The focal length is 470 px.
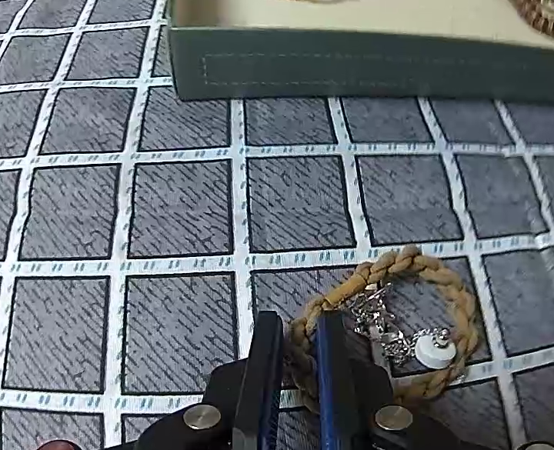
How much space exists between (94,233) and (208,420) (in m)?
0.092

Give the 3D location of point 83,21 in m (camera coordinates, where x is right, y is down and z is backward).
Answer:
(-0.098, -0.100, -0.207)

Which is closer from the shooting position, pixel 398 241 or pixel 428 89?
pixel 398 241

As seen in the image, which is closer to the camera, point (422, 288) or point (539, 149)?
point (422, 288)

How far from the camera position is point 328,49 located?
0.540 ft

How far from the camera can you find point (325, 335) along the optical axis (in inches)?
4.16

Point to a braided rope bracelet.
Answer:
(438, 285)

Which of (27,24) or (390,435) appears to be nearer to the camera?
(390,435)

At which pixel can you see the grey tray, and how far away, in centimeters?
(435, 70), 17.6 centimeters

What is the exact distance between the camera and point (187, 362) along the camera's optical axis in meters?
0.130

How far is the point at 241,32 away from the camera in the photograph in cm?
15.4

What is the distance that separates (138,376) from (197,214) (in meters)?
0.056

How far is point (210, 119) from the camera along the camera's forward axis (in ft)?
0.581

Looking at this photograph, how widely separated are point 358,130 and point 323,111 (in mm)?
16

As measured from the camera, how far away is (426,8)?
0.737 feet

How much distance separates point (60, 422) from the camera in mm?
118

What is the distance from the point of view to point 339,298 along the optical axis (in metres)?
0.138

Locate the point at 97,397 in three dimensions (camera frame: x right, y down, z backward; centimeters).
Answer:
(-5.2, 4.9, -12.3)

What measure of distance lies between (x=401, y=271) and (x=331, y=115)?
0.070 m
